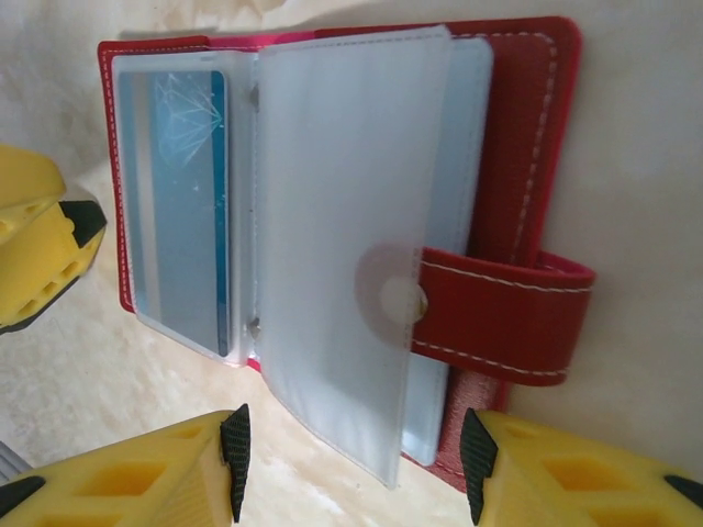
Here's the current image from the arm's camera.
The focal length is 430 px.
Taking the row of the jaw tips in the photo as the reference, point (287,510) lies below it.
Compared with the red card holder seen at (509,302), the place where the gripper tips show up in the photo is lower.
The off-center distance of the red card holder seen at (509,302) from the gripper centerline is 3 centimeters right.
